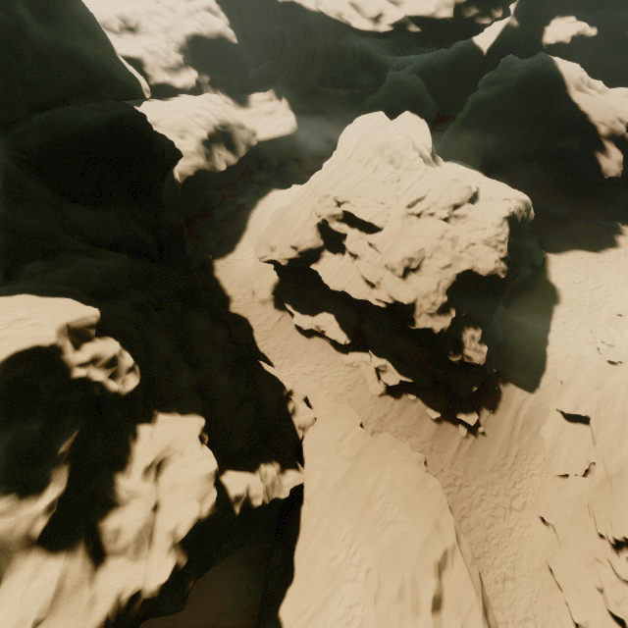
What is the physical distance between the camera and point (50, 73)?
1585 centimetres

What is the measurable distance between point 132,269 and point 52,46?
45.8 ft

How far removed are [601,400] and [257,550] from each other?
692 inches

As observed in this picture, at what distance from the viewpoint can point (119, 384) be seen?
7934 mm

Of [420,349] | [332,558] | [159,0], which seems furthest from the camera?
[159,0]

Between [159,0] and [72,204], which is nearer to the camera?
[72,204]

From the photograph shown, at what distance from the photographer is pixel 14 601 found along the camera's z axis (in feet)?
17.5

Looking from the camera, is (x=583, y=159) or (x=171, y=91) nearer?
(x=583, y=159)

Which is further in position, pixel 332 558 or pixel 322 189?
pixel 322 189

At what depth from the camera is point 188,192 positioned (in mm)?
25125

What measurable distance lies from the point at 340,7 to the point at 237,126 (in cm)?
1301

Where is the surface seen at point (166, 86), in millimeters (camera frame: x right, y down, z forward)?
(-13389, -20595, 28469)

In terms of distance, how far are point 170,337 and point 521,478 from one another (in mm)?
17507

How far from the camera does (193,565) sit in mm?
7523

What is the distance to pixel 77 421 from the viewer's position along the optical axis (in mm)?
6949

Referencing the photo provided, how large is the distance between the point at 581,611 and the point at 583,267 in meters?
21.1

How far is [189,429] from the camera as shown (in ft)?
28.8

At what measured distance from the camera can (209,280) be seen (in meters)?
23.3

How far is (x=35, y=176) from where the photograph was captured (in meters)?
14.2

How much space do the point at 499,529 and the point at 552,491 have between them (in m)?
3.13

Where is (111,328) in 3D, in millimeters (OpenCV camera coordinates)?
(-5757, 404, 8922)

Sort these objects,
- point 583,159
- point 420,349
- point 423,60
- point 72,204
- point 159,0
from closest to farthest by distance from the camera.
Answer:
point 72,204
point 420,349
point 583,159
point 159,0
point 423,60

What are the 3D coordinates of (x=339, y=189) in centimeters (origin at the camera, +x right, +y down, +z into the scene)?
(155, -767, 1939)
